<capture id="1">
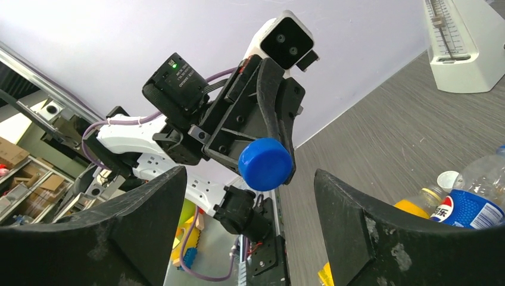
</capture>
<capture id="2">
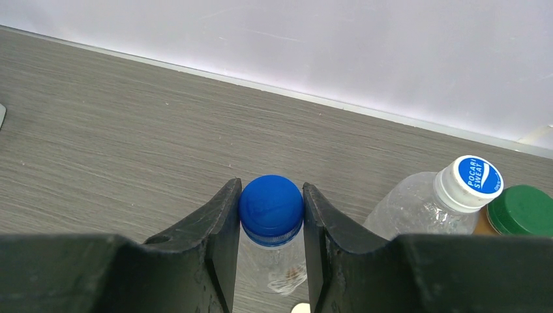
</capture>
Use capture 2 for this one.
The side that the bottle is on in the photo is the right.
